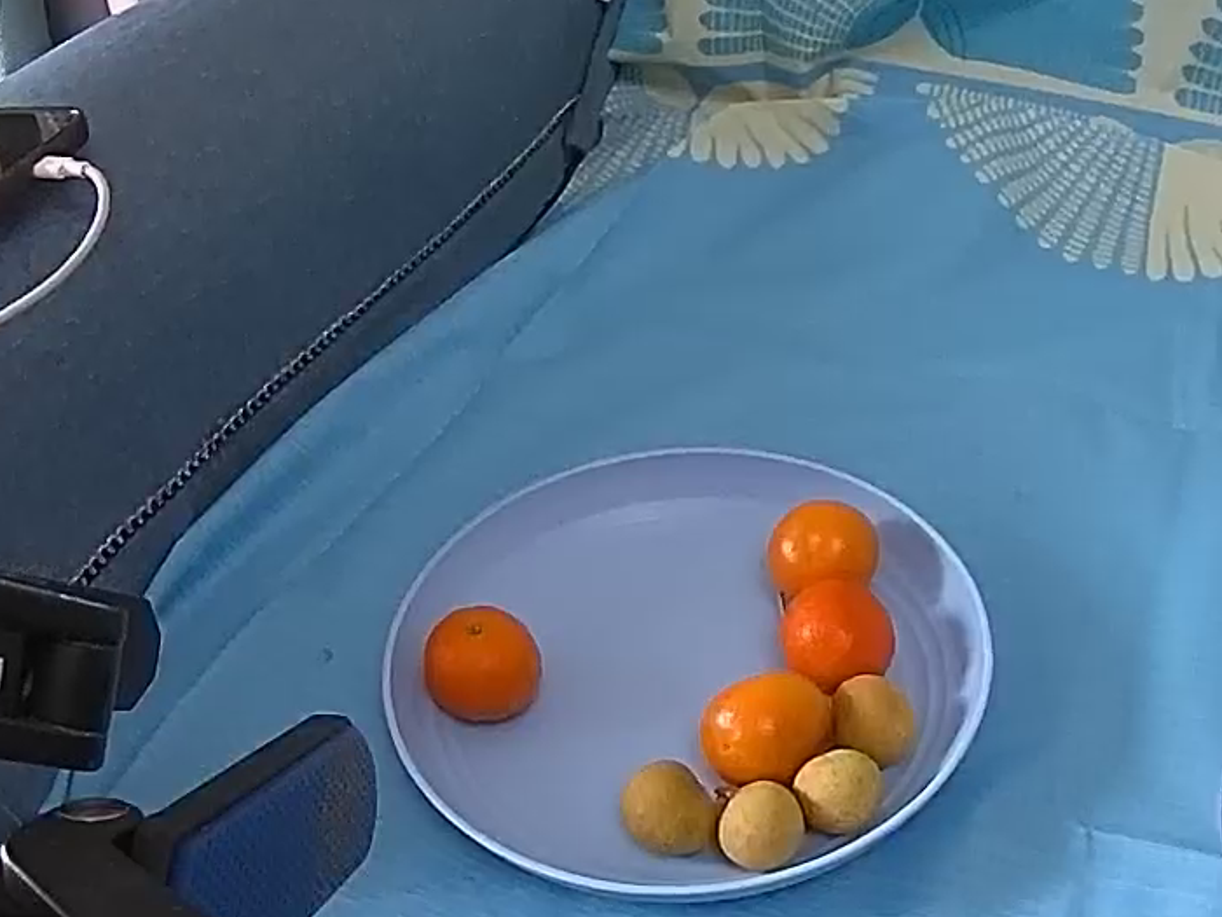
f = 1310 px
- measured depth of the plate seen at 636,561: 18.3 inches.
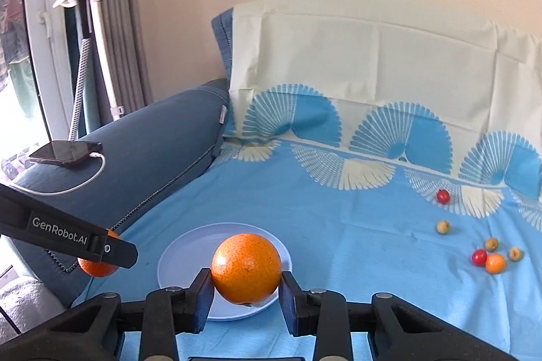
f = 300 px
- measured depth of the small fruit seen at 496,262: 14.4 inches.
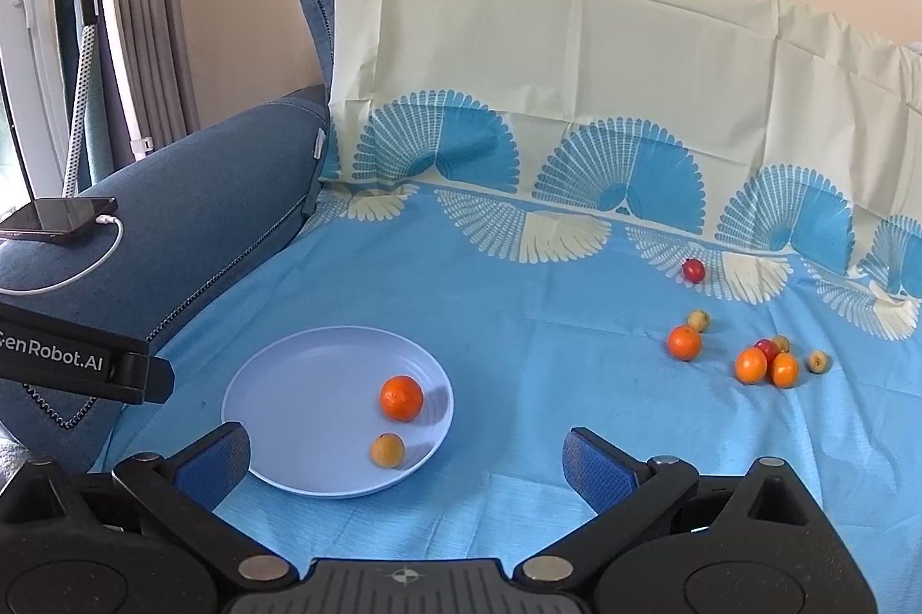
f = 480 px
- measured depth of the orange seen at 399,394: 15.4 inches.
